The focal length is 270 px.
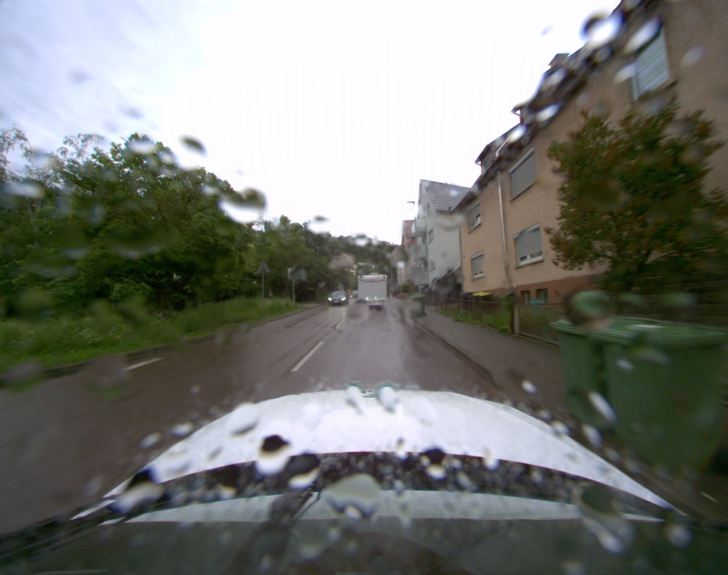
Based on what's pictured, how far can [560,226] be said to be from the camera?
506cm

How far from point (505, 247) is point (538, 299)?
11.2 ft

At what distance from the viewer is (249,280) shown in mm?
33557

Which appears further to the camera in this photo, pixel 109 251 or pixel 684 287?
pixel 109 251

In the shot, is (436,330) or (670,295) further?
(436,330)

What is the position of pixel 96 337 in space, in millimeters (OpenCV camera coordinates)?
(-7001, 1298, 6993)

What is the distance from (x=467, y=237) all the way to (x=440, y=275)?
7.14 meters

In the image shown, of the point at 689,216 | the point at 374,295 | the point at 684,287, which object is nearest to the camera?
the point at 689,216

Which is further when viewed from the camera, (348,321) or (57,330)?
(348,321)

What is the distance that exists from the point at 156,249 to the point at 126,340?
8.83 feet

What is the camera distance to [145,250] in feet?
31.0

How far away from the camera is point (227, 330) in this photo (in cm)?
969

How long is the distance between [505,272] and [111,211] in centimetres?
1417

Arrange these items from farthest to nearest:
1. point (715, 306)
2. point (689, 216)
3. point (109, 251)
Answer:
point (109, 251)
point (715, 306)
point (689, 216)

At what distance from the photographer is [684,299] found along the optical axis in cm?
526

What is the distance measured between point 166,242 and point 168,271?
109 centimetres

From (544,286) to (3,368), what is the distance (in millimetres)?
13824

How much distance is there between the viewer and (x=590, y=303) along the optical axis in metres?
7.51

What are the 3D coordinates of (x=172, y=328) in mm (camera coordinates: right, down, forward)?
(-6285, 1343, 8708)

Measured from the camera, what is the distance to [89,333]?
6949 mm

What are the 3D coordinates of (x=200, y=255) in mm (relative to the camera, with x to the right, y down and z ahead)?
(-6276, -1108, 10127)

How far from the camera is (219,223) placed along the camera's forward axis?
33.6 ft

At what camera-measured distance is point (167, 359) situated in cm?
629
